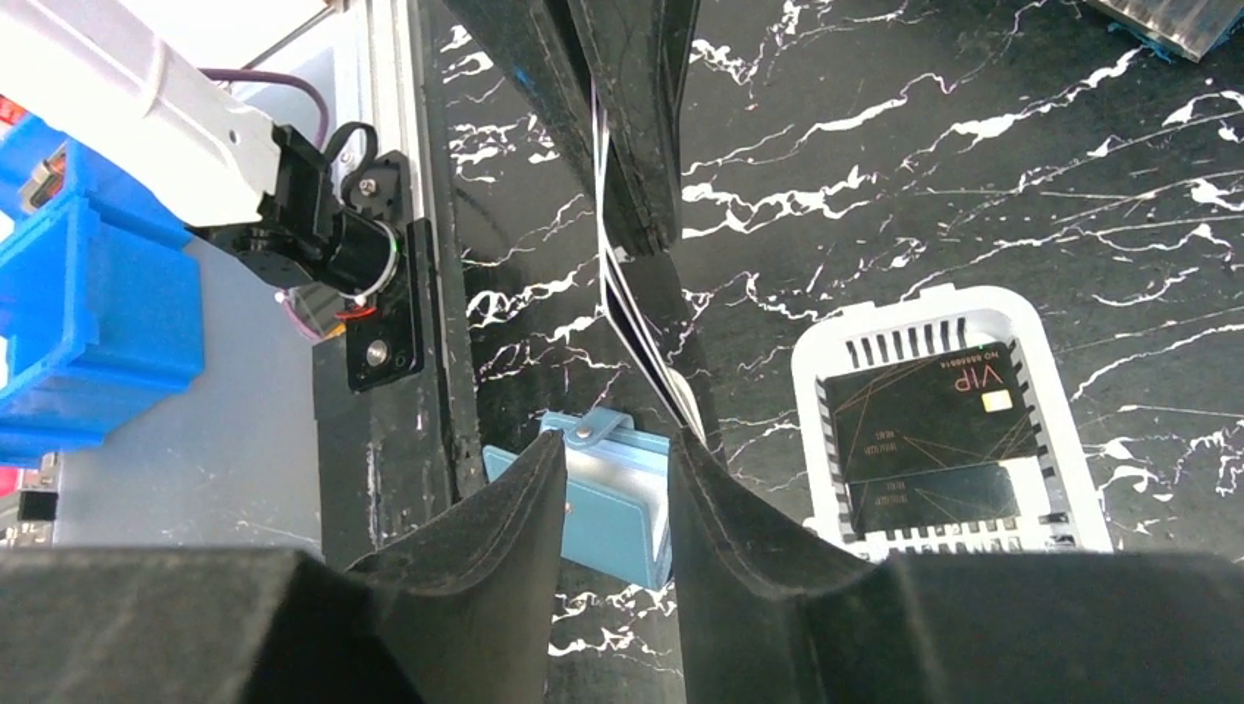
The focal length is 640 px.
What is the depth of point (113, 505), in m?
0.604
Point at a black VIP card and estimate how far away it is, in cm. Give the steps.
Position in the image: (926, 414)
Opposite edges: (917, 359), (951, 521)
Apparent size = sqrt((951 - 917)^2 + (521 - 359)^2) = 166 px
Actual size: about 7.8 cm
Depth = focal length * actual size / apparent size = 640 * 7.8 / 166 = 30.1 cm
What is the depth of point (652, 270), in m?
0.405
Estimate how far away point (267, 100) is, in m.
0.642
